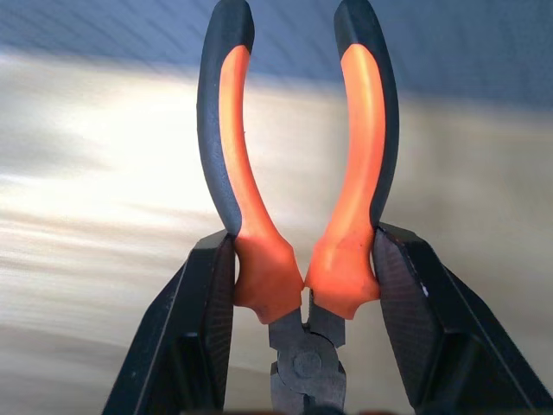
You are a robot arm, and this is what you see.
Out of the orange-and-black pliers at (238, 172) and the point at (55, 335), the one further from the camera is the point at (55, 335).
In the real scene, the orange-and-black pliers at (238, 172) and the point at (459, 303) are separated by 5.7 cm, point to point.
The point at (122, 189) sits 21.6 cm from the camera.
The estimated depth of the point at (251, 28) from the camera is 9.1 cm.
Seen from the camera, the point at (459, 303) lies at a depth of 6.6 cm.
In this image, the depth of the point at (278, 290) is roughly 8.8 cm.
